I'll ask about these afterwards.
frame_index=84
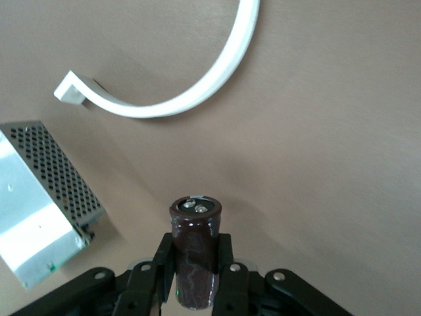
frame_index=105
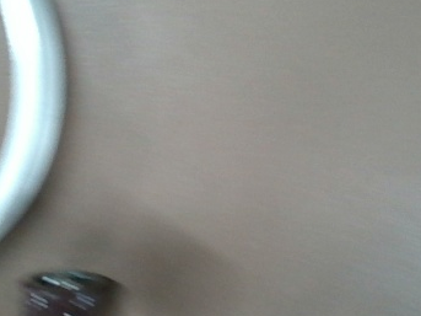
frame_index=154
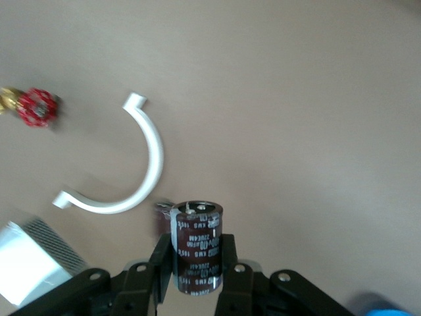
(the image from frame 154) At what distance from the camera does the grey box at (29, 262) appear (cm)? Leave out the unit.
36
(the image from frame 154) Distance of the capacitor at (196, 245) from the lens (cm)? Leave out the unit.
14
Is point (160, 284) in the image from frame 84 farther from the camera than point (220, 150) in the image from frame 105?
no
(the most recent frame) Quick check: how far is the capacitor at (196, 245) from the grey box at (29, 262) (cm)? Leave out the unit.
35
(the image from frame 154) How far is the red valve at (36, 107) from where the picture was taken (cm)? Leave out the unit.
33
